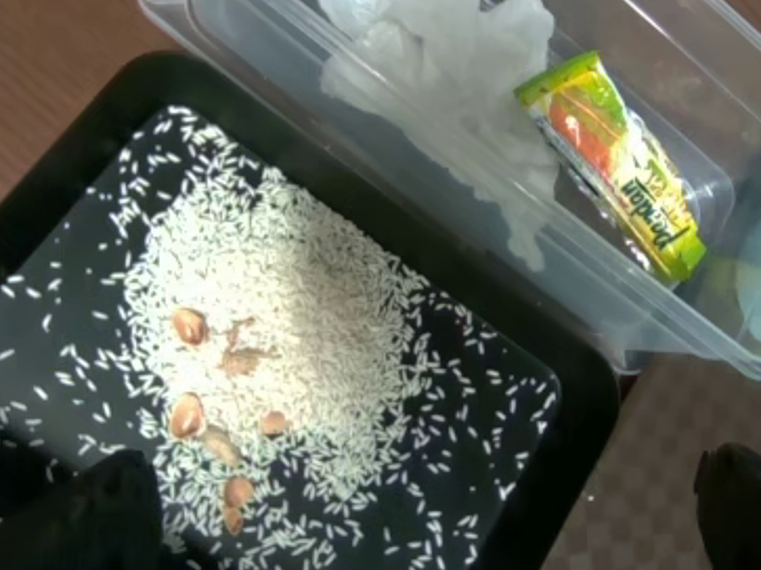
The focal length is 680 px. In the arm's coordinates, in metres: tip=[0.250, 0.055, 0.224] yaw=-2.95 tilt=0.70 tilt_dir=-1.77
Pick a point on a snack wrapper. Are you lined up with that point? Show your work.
Snack wrapper: at (613, 154)
Going straight down, the gripper lands at: (265, 403)
Gap right in the image ≈ 0.172 m
Gap up in the image ≈ 0.130 m
Image right, in the arm's axes = (cos(yaw), sin(yaw)) = (cos(-2.95), sin(-2.95)) = (-0.982, -0.190)
Image up, in the arm's axes = (-sin(yaw), cos(yaw)) = (0.190, -0.982)
Move = gap right × image right + gap up × image up = 0.172 × (-0.982, -0.190) + 0.130 × (0.190, -0.982) = (-0.144, -0.160) m
Target = tip + move = (0.250, 0.055) + (-0.144, -0.160) = (0.106, -0.105) m
Distance to move = √((-0.144)² + (-0.160)²) = 0.215 m
Lined up (within 0.02 m)? 0.215 ≥ 0.02, so no
